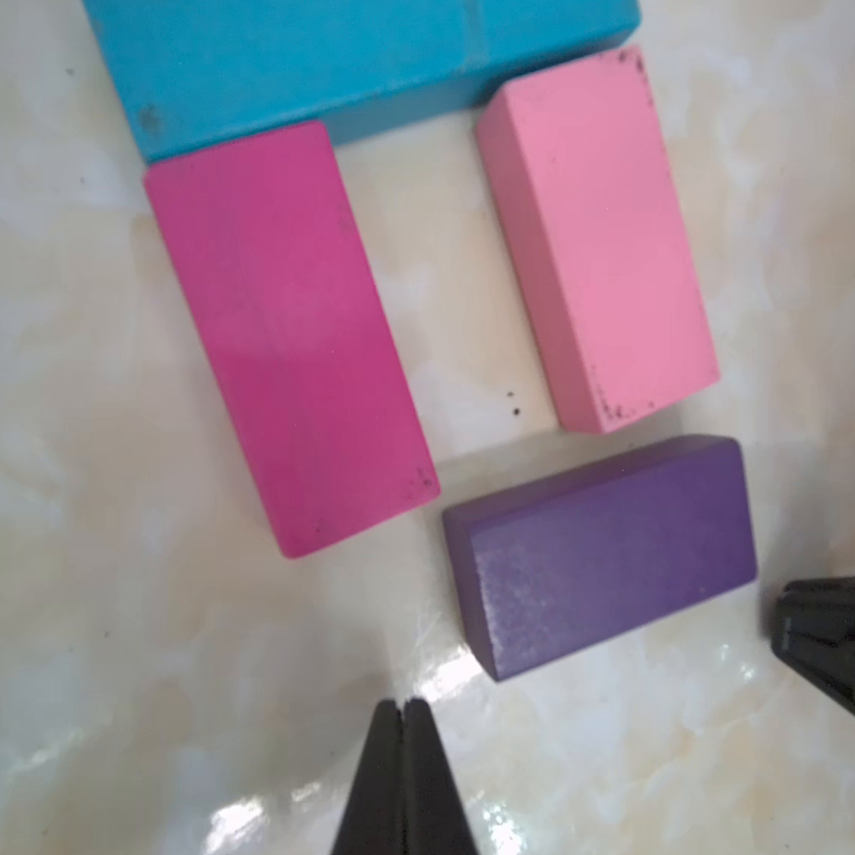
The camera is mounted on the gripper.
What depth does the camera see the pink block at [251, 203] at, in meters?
0.078 meters.
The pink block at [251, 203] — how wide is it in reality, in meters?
0.028 meters.
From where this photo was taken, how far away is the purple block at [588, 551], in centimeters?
9.7 centimeters.
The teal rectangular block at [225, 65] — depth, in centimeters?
7.6 centimeters.
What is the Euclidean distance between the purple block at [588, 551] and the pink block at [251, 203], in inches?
3.2 inches.
